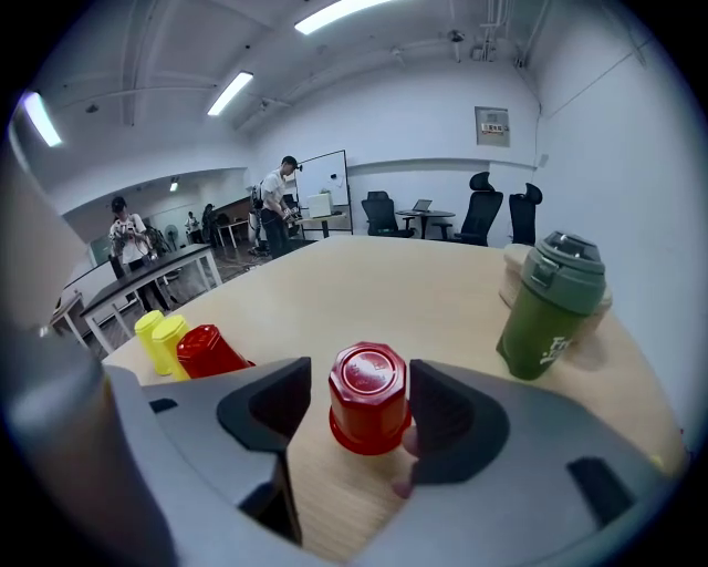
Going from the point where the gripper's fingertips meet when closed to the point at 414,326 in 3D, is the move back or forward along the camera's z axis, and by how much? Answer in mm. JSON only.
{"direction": "forward", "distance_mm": 121}

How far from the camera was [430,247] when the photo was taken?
21.66 inches

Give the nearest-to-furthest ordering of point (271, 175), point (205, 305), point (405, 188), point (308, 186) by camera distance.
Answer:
point (205, 305), point (271, 175), point (405, 188), point (308, 186)

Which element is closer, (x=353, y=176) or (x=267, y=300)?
(x=267, y=300)

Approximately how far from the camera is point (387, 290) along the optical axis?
32.0 centimetres

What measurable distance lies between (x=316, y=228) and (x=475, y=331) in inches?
141.00

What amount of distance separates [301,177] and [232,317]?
3439 millimetres

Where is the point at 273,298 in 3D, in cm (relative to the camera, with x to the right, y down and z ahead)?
(-17.7, 3.7, 32.2)

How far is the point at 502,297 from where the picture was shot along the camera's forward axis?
257mm

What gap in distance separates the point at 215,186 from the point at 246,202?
1.102m

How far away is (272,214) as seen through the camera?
1.932 metres

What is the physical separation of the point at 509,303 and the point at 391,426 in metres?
0.291

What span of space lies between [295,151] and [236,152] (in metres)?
1.852

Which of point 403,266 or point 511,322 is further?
point 403,266

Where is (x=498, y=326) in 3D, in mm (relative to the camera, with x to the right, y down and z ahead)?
(209, 68, 204)

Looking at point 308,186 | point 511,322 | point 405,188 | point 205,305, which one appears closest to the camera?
point 511,322

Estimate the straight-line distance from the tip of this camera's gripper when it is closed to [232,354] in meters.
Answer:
0.125

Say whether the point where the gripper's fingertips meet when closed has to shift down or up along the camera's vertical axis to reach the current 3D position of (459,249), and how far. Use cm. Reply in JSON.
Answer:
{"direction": "up", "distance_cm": 15.9}

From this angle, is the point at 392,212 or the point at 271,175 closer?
the point at 271,175

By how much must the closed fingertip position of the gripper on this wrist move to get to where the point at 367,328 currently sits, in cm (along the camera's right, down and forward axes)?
(1.9, 1.5, 12.6)

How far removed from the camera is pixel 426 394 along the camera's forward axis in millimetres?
78

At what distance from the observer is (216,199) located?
3835 mm

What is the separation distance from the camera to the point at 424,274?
1.223 feet

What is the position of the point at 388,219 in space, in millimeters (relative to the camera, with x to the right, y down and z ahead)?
(456, -940, 2473)

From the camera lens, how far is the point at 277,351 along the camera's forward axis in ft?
0.652

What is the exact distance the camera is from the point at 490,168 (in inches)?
64.33

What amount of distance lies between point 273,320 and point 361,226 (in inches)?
115.66
